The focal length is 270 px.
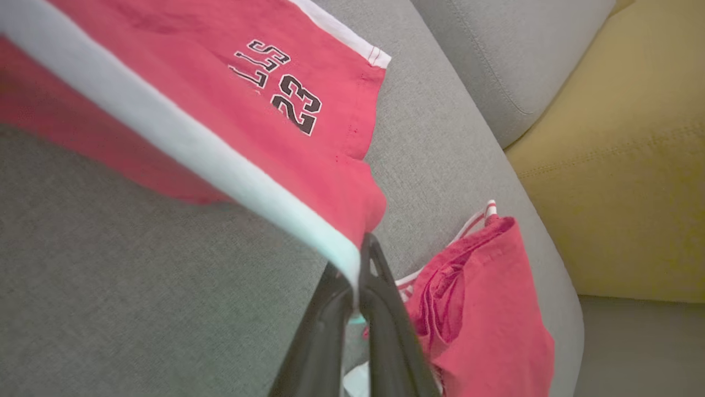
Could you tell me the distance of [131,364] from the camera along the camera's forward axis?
0.466ft

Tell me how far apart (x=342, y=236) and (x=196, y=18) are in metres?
0.17

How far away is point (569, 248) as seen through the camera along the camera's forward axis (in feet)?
1.49

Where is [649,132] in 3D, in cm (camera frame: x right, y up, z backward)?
(36.3, 10.8, -31.3)

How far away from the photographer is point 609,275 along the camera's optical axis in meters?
0.43

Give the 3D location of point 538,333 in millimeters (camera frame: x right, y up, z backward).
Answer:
(159, -97, -228)

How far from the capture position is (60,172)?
134 mm

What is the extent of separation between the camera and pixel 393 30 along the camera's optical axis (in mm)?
260

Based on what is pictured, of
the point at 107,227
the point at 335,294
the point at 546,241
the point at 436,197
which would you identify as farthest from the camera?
the point at 546,241

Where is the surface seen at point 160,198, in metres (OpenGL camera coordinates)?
(-0.109, 0.012, -0.151)

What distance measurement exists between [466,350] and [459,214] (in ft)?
0.40

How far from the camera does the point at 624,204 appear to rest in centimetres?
35.5

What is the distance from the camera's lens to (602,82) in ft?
1.54

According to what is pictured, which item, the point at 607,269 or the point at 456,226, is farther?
the point at 607,269

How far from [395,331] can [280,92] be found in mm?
165

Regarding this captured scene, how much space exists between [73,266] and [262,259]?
0.10 m

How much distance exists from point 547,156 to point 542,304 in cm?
24.2

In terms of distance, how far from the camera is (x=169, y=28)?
15.1cm

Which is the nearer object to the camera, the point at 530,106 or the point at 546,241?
the point at 546,241

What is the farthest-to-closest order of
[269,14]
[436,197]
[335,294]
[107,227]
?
[436,197]
[269,14]
[107,227]
[335,294]

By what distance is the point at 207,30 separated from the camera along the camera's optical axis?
16.1 cm

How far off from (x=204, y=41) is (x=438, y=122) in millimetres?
204

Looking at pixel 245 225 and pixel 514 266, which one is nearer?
pixel 245 225
